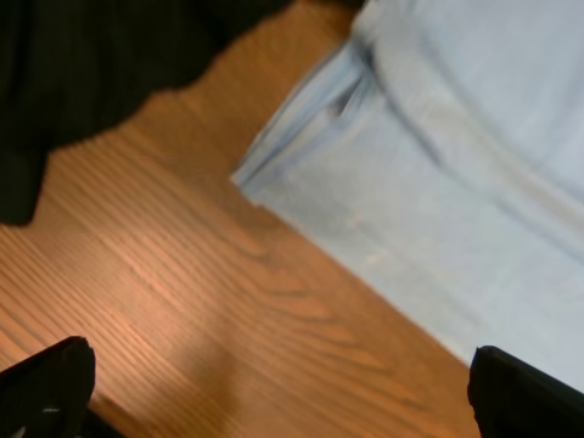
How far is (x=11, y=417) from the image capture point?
67 mm

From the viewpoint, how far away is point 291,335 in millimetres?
304

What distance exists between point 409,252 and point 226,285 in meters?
0.14

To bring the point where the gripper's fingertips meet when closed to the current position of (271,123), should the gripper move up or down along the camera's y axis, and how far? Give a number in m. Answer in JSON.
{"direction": "up", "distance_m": 0.097}

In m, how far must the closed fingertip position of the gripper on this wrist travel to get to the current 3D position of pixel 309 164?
0.19

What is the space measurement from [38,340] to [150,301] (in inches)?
3.95

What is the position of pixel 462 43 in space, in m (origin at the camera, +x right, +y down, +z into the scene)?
(0.107, -0.110, 0.249)

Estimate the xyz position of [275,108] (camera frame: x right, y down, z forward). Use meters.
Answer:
(-0.011, -0.073, 0.261)

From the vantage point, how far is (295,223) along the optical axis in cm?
28.1

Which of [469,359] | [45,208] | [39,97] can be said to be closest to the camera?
[39,97]

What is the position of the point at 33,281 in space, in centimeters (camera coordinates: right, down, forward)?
(-19.7, 4.8, 29.5)

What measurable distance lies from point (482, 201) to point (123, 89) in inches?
9.74

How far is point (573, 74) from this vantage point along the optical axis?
0.25 m

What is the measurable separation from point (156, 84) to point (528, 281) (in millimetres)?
287

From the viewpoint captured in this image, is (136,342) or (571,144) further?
(136,342)

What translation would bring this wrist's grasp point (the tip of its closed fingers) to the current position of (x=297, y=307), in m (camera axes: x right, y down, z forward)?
(0.007, 0.032, 0.202)

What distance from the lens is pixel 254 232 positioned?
0.28m

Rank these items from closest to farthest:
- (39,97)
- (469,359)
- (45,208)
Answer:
(39,97)
(45,208)
(469,359)

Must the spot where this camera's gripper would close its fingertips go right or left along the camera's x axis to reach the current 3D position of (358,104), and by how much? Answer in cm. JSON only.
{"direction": "right", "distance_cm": 4.6}

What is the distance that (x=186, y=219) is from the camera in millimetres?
281

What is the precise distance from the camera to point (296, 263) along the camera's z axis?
0.947 ft

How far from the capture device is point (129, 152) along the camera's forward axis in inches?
10.61

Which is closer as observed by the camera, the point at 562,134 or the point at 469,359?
the point at 562,134

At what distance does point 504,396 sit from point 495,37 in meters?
0.24

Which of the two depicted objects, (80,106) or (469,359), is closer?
(80,106)

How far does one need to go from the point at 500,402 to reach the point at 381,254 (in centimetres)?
20.4

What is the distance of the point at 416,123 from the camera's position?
26.2 cm
